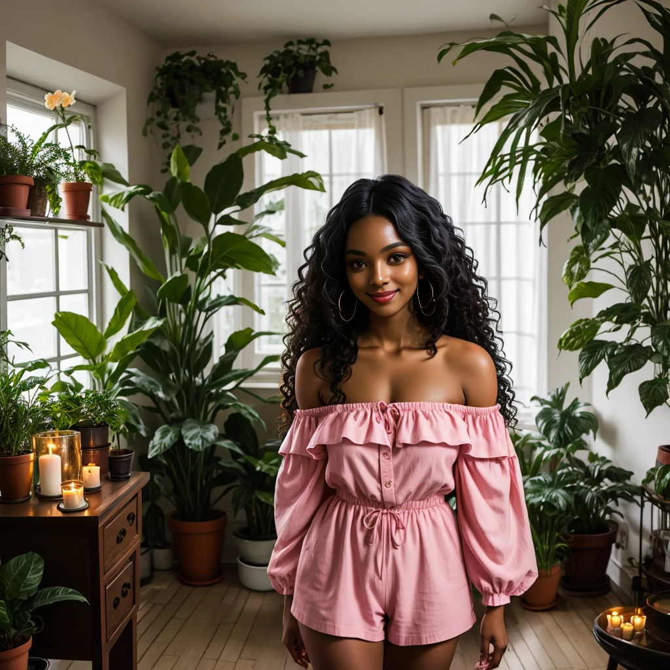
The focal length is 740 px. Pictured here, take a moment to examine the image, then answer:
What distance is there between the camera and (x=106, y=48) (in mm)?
3438

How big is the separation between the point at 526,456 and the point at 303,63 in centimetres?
238

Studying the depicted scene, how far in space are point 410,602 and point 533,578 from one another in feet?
0.97

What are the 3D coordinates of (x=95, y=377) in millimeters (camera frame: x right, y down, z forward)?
(-1024, 181, 3162)

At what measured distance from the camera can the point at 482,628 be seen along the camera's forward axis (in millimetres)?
1447

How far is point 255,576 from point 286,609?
2.19 m

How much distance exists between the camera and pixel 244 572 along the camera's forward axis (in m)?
3.63

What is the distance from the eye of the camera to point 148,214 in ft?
12.8

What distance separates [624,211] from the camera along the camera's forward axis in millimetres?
2213

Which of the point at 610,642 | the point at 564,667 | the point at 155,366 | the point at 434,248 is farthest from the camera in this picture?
the point at 155,366

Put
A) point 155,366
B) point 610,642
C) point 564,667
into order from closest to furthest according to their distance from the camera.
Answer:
point 610,642 < point 564,667 < point 155,366

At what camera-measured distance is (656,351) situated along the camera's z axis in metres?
2.11

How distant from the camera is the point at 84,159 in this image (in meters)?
3.57

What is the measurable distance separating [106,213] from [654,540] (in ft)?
8.58

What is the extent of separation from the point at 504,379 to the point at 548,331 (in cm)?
240

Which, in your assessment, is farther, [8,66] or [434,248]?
[8,66]

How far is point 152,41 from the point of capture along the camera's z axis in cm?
390

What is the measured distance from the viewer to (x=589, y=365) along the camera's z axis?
7.16ft

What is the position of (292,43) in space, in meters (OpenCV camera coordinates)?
(-0.22, -1.50, 3.80)

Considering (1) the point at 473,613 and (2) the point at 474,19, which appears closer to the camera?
(1) the point at 473,613

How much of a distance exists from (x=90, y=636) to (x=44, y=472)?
490mm

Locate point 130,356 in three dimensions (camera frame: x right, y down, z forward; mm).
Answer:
(-909, 97, 3283)

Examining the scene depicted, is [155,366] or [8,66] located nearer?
[8,66]
